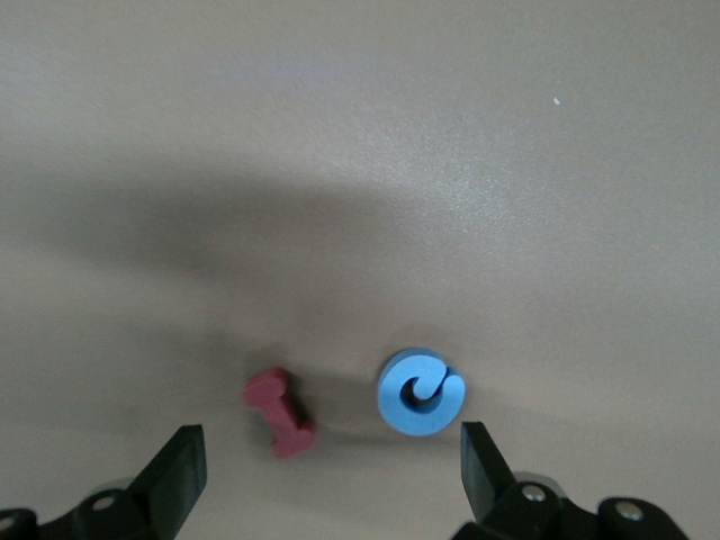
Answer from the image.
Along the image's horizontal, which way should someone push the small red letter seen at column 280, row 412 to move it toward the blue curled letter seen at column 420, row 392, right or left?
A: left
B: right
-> B: right
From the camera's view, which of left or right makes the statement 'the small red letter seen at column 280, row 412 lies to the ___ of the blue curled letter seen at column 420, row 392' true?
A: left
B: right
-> A: left
